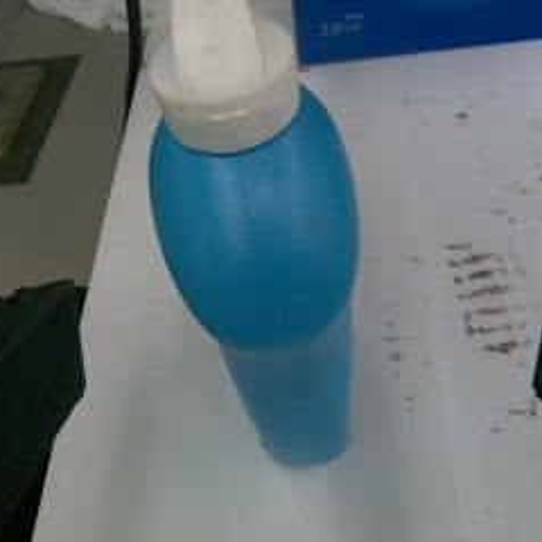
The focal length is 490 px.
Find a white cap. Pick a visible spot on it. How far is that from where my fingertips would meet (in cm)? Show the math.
Where the fingertips would meet: pixel (302, 299), depth ≈ 11.2 cm
White cap: pixel (222, 68), depth ≈ 9.7 cm
Forward = object depth − fingertip depth = 9.7 − 11.2 = -1.5 cm
Right of the fingertips ≈ -1.7 cm
Down from the fingertips ≈ -4.7 cm
Straight-line distance = √(forward² + right² + down²) = √((-1.5)² + (-1.7)² + (-4.7)²) = 5.2 cm
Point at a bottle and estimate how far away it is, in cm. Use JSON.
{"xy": [249, 170], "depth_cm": 10.7}
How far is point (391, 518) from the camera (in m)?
0.217
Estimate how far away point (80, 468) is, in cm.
25.0
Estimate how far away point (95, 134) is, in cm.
140.7
